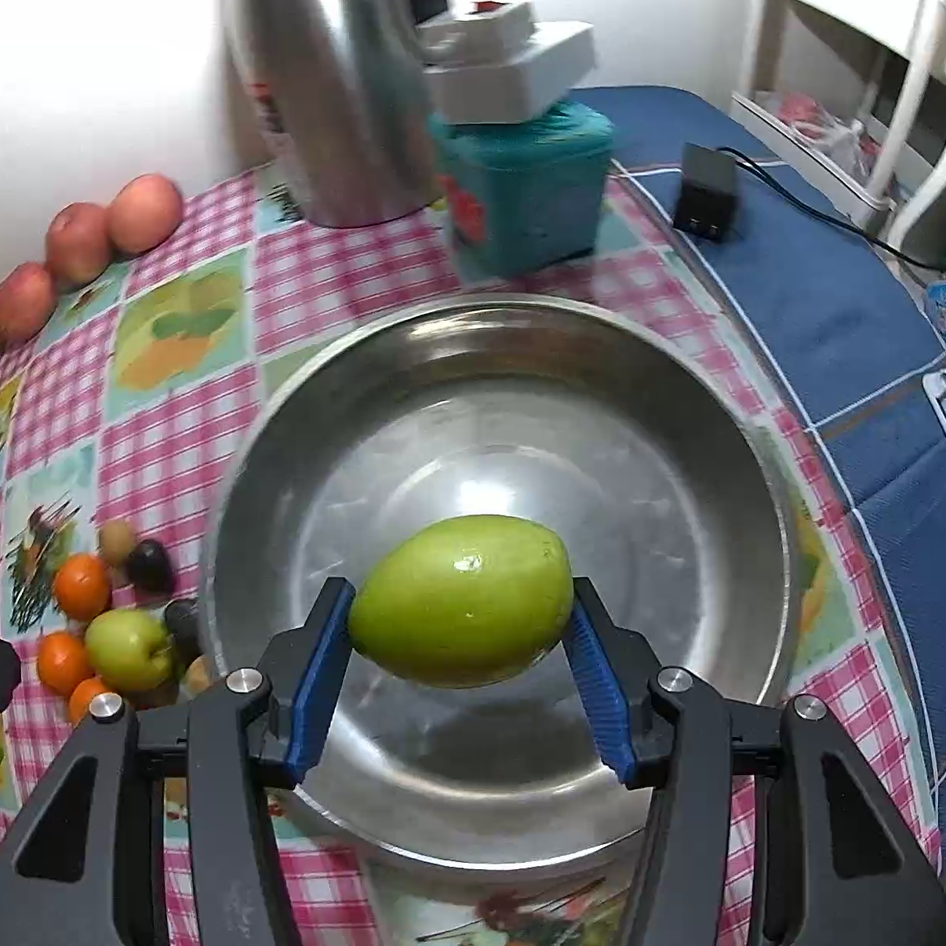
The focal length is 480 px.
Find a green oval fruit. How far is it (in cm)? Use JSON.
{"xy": [471, 600], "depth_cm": 9.0}
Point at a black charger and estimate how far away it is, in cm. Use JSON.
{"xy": [706, 204], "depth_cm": 23.7}
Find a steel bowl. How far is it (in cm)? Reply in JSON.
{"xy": [554, 412], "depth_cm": 21.9}
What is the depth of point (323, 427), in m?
0.21
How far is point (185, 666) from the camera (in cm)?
19.0
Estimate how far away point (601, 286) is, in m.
0.25
